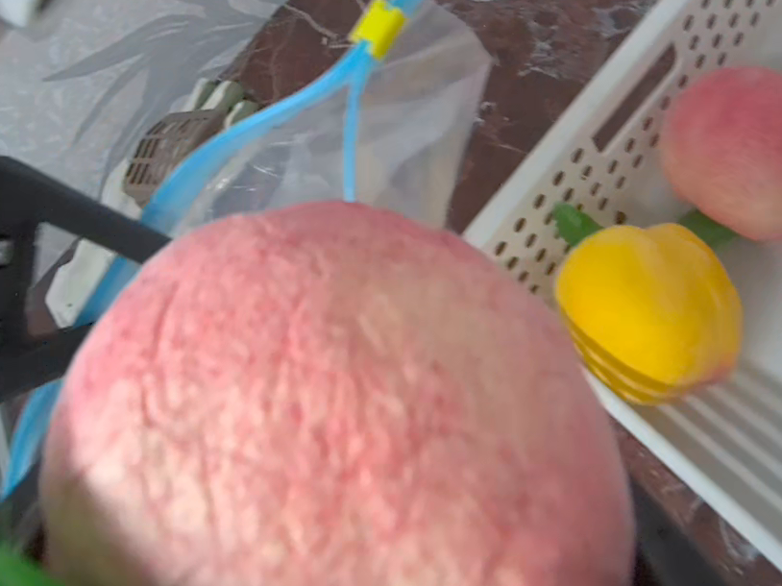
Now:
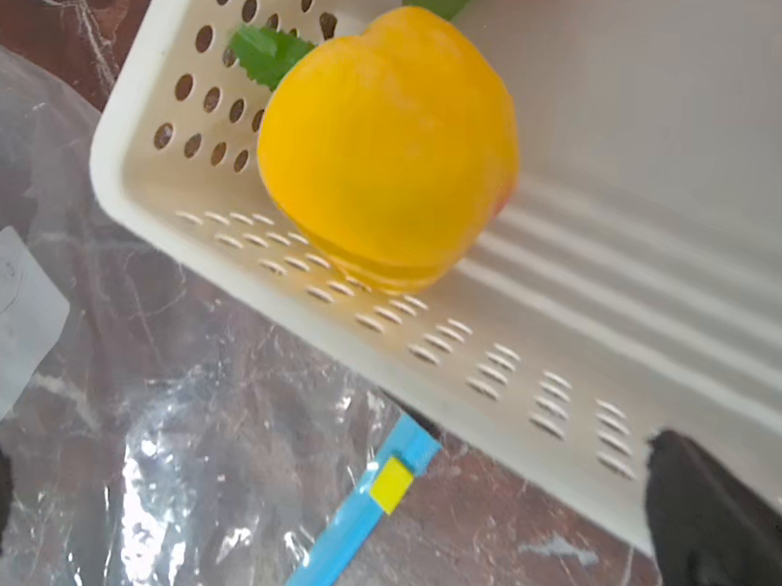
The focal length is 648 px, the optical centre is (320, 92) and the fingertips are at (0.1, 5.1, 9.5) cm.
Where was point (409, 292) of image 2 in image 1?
[636, 396]
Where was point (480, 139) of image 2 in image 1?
[714, 320]
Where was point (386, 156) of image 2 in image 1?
[644, 305]
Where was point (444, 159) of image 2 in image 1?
[685, 322]
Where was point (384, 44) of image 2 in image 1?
[656, 239]
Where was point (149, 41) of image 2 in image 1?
[507, 195]
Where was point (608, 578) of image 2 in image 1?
out of view
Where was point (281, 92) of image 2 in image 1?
[578, 249]
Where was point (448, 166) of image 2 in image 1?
[687, 327]
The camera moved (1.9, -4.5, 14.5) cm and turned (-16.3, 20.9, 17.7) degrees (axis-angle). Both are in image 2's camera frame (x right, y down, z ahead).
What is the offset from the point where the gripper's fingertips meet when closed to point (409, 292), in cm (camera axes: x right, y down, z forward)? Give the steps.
Same point in image 1: (636, 396)
Lens distortion: small
Without the rotation = (636, 396) rotated by (16.3, -20.9, -17.7) degrees = (406, 117)
Shift in y = 117 − 292 = -175 px
Pixels from centre = 117 − 92 = 25 px
Depth = (focal length × move down − pixels from centre × move ahead) / shift = (648 × (-4.5) − 25 × 14.5) / (-175) = (-2916 − 362.5) / (-175) = -3278.5 / (-175) = 18.7 cm
Right of the camera ≈ 2.6 cm
Down from the camera ≈ 5.4 cm
From the fingertips = (right, down, depth) − fingertips = (2.6, 5.4, 18.7) − (0.1, 5.1, 9.5) = (2.5, 0.3, 9.2) cm
Would closing now pinch that exact spot? no
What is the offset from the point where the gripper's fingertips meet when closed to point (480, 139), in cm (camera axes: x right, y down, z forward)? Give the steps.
Same point in image 1: (714, 320)
Lens distortion: small, but non-square pixels can throw off triangulation
Estimated depth ≈ 16.6 cm
Right of the camera = (x − centre x) × depth / focal length = (480 − 320) × 16.6 / 648 = 4.1 cm
Down from the camera = (y − centre y) × depth / focal length = (139 − 92) × 16.6 / 648 = 1.2 cm
From the fingertips = (right, down, depth) − fingertips = (4.1, 1.2, 16.6) − (0.1, 5.1, 9.5) = (4.0, -3.9, 7.1) cm
Would closing now pinch that exact spot? no
